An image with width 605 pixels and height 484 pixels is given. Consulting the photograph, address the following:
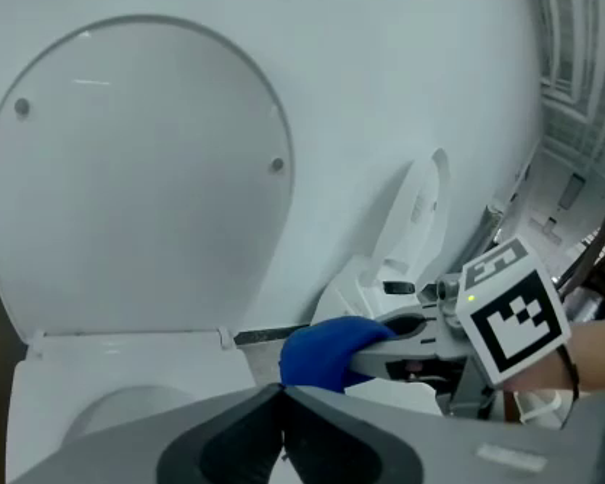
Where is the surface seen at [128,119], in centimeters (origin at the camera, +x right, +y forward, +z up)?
(-15.9, 16.1, 12.5)

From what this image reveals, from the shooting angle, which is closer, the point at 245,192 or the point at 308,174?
the point at 245,192

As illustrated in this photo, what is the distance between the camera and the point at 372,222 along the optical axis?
85.9 centimetres

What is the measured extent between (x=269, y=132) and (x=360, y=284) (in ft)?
2.016

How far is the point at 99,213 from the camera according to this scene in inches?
6.90

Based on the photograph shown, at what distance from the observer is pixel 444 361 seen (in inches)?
5.36

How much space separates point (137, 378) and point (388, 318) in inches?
13.39

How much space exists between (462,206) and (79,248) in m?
1.729

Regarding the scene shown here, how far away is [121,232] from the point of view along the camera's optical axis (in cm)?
19.7

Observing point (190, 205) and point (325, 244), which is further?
point (325, 244)

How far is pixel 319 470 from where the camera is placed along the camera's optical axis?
0.058 meters

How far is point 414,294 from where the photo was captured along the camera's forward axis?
876 mm

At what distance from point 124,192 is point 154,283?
0.124m

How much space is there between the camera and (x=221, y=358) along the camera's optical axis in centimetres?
31.1

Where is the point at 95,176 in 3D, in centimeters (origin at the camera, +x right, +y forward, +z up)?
(-19.9, 16.0, 7.4)

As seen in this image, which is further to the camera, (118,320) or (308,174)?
(308,174)

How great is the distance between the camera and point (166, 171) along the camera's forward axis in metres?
0.203
